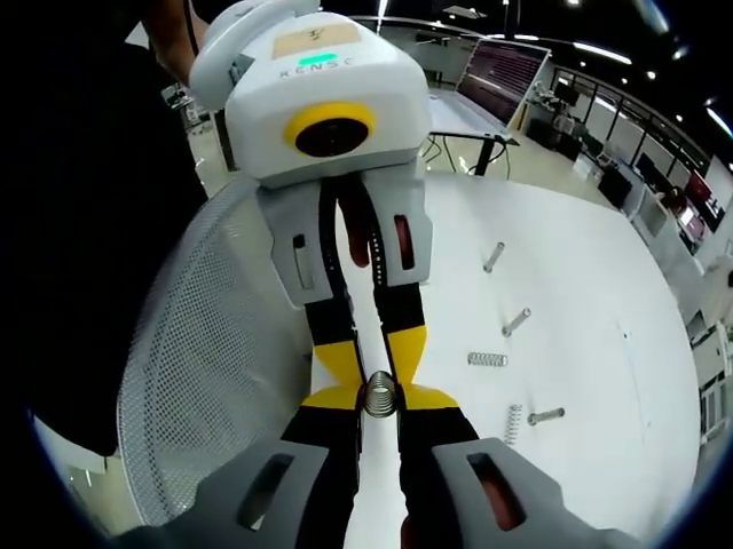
**Depth of the spot at pixel column 307, row 278 from the viewer? Measure in centimetres.**
11.3

**Please identify which of the spot at pixel column 403, row 343 and the spot at pixel column 537, row 196 is nearest the camera.**
spot at pixel column 403, row 343

**does the spot at pixel column 205, row 331 exceed 10 cm in distance from the camera**
Yes

**between the spot at pixel column 477, row 105 and the spot at pixel column 181, row 365 which is further from camera**
spot at pixel column 477, row 105

**Depth reading at the spot at pixel column 204, row 128? Measure in centimetres.**
302.9

**need distance the spot at pixel column 537, row 196 to the spot at pixel column 204, row 128
Measure in centimetres.**
516.1

**Find the real distance, not the image one, between the spot at pixel column 307, row 278 and the spot at pixel column 205, row 331. Measure in centimetres.**
17.1

